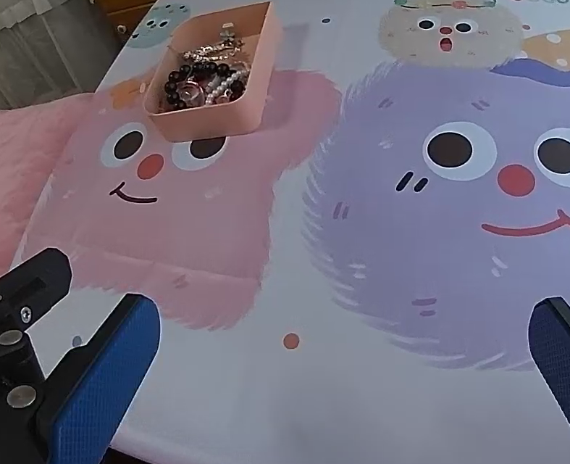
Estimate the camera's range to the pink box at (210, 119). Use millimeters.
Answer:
About 448 millimeters from the camera.
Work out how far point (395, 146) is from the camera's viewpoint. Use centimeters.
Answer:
It's roughly 40.0 centimeters from the lens.
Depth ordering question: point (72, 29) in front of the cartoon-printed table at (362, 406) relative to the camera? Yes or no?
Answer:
No.
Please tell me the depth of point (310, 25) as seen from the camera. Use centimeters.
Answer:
That's 53.2 centimeters.
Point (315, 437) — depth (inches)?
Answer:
Estimated at 11.8 inches.
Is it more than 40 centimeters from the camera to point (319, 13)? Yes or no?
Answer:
Yes.
